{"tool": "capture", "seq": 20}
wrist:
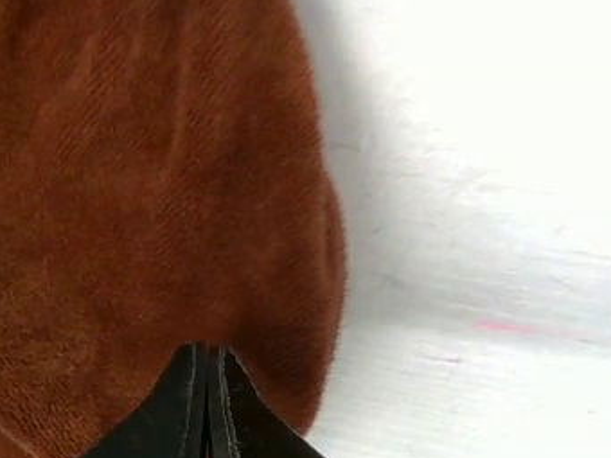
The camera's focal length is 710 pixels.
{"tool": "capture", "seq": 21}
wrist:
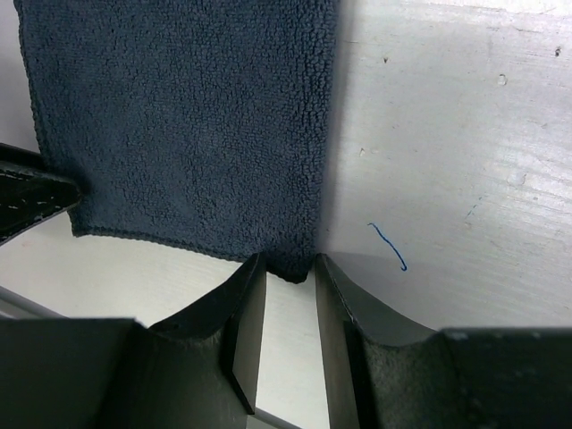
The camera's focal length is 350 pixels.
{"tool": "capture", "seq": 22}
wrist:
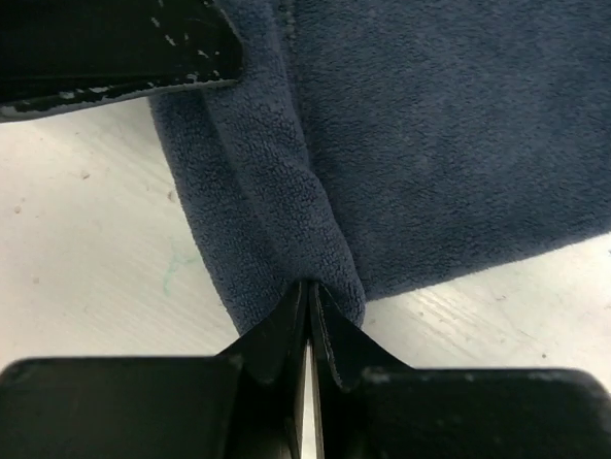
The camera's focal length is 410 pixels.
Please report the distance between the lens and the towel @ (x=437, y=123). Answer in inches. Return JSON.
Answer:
{"answer_in": 5.5}
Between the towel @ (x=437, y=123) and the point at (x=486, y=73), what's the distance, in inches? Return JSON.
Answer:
{"answer_in": 0.9}
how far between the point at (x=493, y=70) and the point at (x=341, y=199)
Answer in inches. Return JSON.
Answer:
{"answer_in": 2.6}
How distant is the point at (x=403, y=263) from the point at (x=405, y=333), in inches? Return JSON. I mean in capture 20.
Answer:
{"answer_in": 0.8}
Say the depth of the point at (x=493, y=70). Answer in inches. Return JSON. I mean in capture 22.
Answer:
{"answer_in": 5.3}
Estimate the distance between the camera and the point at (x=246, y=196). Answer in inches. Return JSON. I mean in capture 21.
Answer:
{"answer_in": 5.8}
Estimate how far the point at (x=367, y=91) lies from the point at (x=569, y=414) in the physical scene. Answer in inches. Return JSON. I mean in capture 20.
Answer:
{"answer_in": 3.8}
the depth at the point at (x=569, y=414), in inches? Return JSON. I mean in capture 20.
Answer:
{"answer_in": 7.2}
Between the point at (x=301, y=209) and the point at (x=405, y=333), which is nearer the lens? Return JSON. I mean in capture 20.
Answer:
{"answer": "point at (x=301, y=209)"}
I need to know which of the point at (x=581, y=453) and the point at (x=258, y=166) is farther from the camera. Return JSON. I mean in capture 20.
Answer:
{"answer": "point at (x=581, y=453)"}
